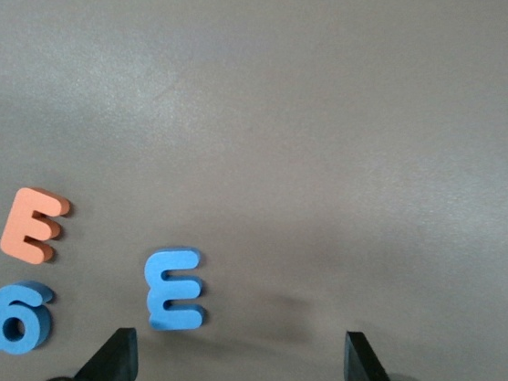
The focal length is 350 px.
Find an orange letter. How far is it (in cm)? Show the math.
Location: (28, 227)
Edges: (21, 260), (46, 191)
Size in the image = √((46 - 21)² + (260 - 191)²) = 73 px
Actual size ≈ 3.3 cm
Depth = focal length × actual size / size in the image = 350 × 3.3 / 73 = 15.8 cm
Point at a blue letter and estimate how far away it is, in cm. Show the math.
Location: (168, 317)
Edges: (170, 248), (176, 328)
Size in the image = √((176 - 170)² + (328 - 248)²) = 80 px
Actual size ≈ 3.7 cm
Depth = focal length × actual size / size in the image = 350 × 3.7 / 80 = 16.2 cm
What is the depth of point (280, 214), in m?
0.165
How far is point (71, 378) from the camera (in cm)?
11.1
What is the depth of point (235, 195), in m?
0.164
